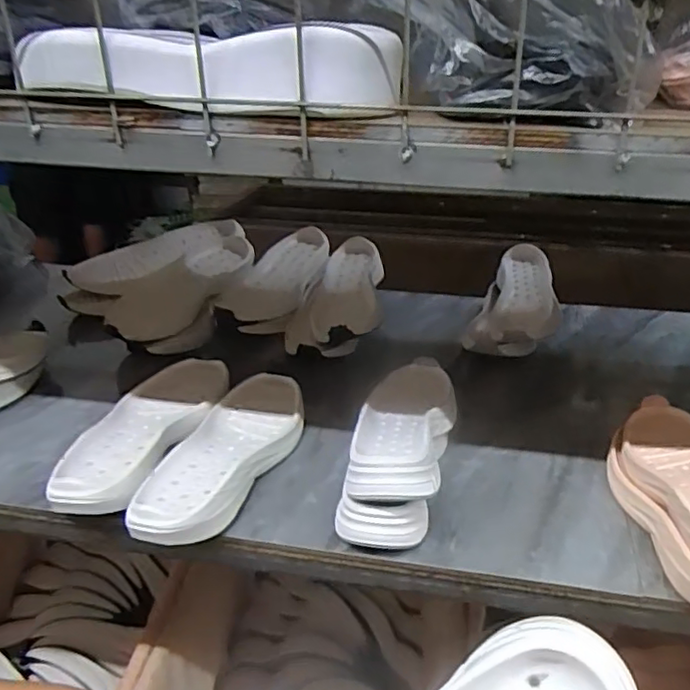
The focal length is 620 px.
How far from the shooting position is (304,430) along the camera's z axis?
777mm

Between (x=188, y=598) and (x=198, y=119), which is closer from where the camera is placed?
(x=198, y=119)

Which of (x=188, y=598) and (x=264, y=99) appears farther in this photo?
(x=188, y=598)

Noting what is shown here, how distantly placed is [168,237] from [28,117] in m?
0.75

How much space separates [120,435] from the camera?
0.74 metres

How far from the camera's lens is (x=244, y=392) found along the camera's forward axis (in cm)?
82.0

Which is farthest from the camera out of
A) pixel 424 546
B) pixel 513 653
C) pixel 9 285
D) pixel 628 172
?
pixel 9 285

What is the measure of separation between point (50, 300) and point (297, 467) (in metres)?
0.66

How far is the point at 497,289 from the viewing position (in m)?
1.02

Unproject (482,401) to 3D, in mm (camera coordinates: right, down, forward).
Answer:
(200, 82, 890)

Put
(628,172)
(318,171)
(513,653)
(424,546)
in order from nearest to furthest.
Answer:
1. (513,653)
2. (628,172)
3. (318,171)
4. (424,546)

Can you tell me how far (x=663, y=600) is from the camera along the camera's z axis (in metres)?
0.53

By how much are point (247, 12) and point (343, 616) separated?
1076 mm

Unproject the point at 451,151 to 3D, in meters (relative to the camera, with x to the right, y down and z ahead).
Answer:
(0.070, -0.126, 0.400)

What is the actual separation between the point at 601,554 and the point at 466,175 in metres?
0.39

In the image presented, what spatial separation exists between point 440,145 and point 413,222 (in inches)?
72.17

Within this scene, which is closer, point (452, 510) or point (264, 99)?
point (264, 99)

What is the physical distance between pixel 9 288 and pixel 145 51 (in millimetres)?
910

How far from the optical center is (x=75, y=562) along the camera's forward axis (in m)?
1.35

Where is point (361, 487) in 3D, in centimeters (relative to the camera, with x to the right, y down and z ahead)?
(1.6, 12.9, 56.5)

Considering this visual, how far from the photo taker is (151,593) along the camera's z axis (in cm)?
127.3

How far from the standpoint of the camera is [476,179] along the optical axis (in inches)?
15.83

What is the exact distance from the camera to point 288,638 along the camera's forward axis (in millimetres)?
1183
